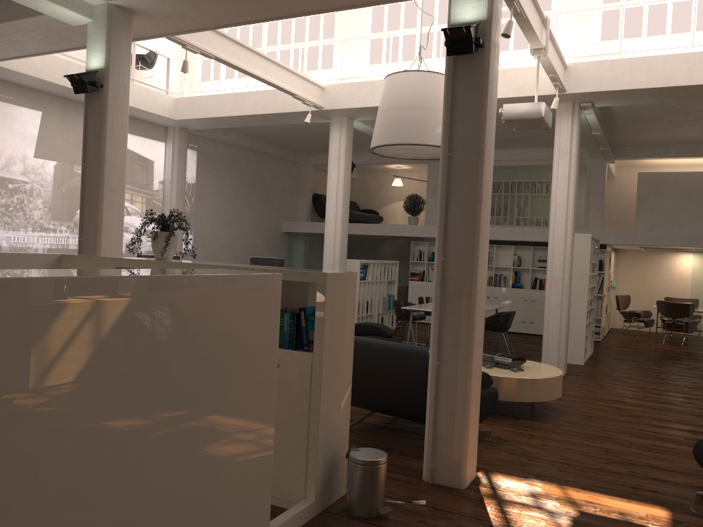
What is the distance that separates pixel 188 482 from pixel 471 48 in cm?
407

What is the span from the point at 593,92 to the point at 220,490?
367 inches

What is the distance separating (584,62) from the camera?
1029 cm

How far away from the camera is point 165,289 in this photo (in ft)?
10.5

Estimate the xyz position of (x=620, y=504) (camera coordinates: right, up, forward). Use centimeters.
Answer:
(235, -211, 533)

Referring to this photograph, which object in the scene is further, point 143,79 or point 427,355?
point 143,79

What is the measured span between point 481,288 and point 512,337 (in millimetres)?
11453

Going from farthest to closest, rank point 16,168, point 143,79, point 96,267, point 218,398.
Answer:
point 143,79 → point 16,168 → point 96,267 → point 218,398

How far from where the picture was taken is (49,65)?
11393 millimetres

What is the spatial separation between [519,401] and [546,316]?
376cm

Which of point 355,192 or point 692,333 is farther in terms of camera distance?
point 355,192

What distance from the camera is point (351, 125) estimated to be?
13427 millimetres

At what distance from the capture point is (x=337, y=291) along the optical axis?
16.1 feet

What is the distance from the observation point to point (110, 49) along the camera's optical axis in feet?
24.7

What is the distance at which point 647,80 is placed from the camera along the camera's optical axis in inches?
388

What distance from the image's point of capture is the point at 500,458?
21.0ft

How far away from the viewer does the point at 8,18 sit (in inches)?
329

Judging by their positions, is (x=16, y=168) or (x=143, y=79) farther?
(x=143, y=79)

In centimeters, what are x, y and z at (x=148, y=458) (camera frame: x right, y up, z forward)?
(-105, -101, 315)

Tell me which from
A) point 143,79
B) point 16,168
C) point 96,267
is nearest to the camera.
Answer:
point 96,267

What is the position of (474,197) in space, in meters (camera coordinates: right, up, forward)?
(1.09, 0.59, 5.42)

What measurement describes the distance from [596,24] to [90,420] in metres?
11.4

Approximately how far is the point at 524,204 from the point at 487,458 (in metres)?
12.6
